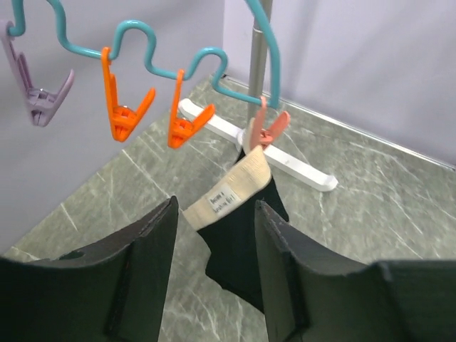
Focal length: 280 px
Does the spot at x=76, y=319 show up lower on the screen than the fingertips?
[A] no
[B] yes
B
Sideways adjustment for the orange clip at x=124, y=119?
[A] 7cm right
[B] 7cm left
B
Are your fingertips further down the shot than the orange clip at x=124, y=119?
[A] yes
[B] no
A
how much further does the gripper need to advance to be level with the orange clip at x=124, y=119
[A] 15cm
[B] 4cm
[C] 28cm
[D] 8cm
D
